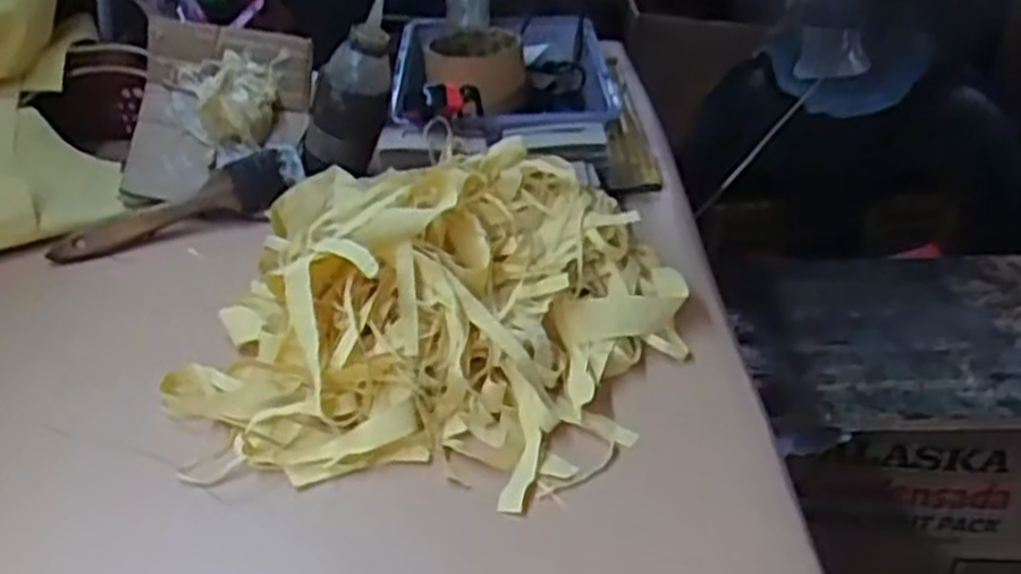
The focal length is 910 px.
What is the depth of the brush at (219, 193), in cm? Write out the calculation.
Edge pixels: (54, 262), (298, 154)
Actual size parallel to the image plane ≈ 18.5 cm
Size in pixels = √((298 − 54)² + (262 − 154)²) = 267 px
Distance = focal length × actual size ÷ size in pixels = 910 × 18.5 ÷ 267 = 63.1 cm
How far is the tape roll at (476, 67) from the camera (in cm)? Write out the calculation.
Edge pixels: (424, 68), (525, 68)
Actual size parallel to the image plane ≈ 8.6 cm
Size in pixels = 525 − 424 = 101 px
Distance = focal length × actual size ÷ size in pixels = 910 × 8.6 ÷ 101 = 77.5 cm
